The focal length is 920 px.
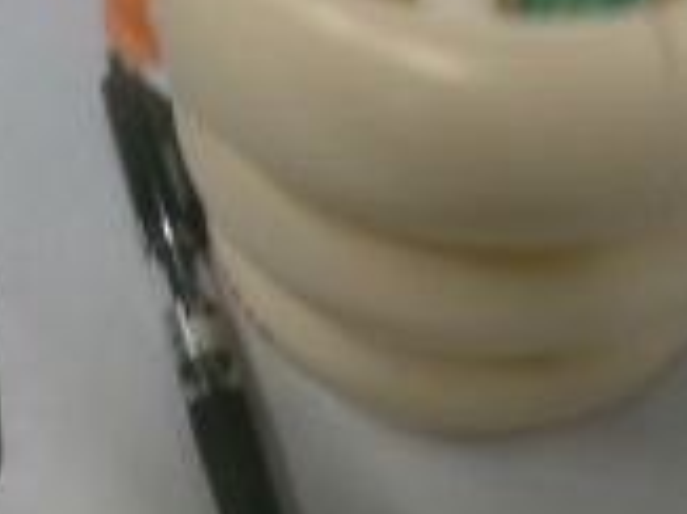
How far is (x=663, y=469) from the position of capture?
0.171 meters

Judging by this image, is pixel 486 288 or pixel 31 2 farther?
pixel 31 2

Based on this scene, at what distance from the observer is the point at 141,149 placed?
20.4cm

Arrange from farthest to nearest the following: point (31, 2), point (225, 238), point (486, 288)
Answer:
point (31, 2)
point (225, 238)
point (486, 288)

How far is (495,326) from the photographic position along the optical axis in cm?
12.7

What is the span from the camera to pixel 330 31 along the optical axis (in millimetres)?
98

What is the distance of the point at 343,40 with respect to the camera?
0.321 ft

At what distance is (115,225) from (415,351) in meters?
0.090

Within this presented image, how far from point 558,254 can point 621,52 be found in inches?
1.15

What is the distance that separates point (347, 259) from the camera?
4.94 inches

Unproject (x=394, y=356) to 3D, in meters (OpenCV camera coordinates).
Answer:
(0.008, 0.016, 0.146)

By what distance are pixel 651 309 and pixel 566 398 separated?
0.098 ft

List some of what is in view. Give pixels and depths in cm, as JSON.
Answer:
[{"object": "holder", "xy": [524, 111], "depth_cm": 9.6}, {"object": "pen", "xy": [212, 410], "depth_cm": 17.0}]

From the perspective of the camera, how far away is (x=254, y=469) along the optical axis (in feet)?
0.541

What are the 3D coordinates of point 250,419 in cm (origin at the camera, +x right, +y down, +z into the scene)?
(-1.8, 3.0, 17.2)

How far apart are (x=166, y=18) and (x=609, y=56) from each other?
0.053 m

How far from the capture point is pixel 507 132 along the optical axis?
0.097 m

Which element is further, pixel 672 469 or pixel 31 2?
pixel 31 2
